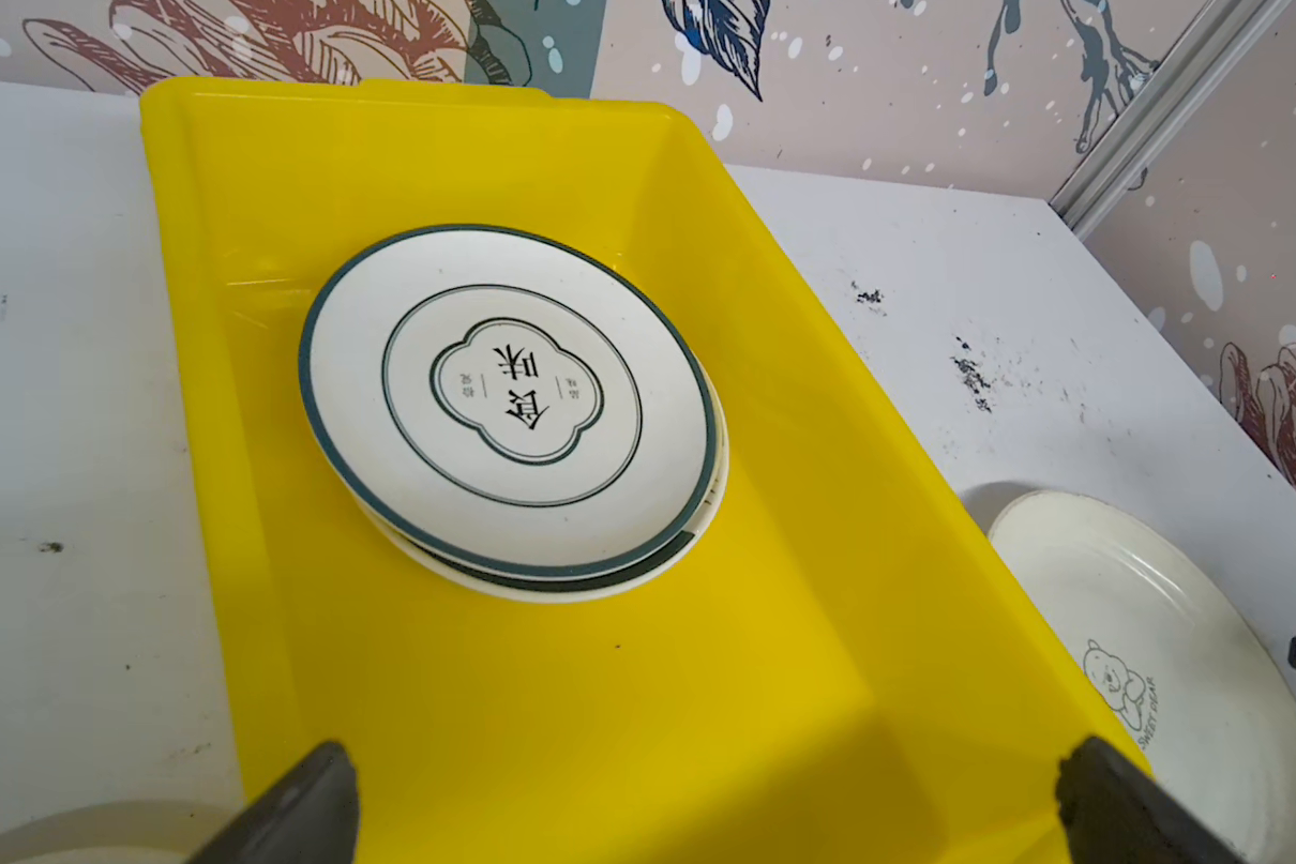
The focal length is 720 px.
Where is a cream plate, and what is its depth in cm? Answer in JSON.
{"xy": [507, 392], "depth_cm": 31.7}
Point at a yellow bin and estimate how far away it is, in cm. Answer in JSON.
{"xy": [706, 789], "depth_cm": 27.4}
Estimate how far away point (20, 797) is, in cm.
20.9
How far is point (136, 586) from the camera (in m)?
0.252
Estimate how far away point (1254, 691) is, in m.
0.422
